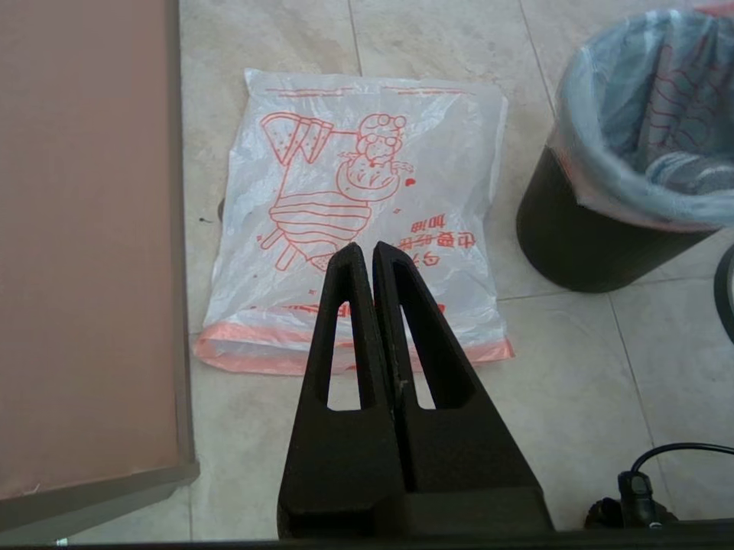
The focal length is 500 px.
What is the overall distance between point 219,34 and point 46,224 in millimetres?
626

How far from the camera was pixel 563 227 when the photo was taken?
0.625 m

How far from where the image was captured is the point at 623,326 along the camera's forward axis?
2.397 ft

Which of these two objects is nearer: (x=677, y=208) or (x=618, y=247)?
(x=677, y=208)

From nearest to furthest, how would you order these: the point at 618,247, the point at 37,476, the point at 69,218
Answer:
the point at 37,476
the point at 69,218
the point at 618,247

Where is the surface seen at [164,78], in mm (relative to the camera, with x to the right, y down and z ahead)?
(-295, -287, 702)

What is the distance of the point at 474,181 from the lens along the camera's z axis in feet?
2.232

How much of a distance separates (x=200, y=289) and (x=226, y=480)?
251 millimetres

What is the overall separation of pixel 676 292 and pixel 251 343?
61.7 cm

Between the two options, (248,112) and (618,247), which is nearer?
(618,247)

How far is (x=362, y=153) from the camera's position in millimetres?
746

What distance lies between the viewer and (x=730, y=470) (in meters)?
0.681

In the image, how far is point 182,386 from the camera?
572mm

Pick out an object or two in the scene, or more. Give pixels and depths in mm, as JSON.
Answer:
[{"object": "bin", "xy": [583, 244], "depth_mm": 623}]

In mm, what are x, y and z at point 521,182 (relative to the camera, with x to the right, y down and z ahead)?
(244, -146, 804)

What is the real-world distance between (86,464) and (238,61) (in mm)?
690

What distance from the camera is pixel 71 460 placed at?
0.347m

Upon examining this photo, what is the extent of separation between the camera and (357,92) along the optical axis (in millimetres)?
773
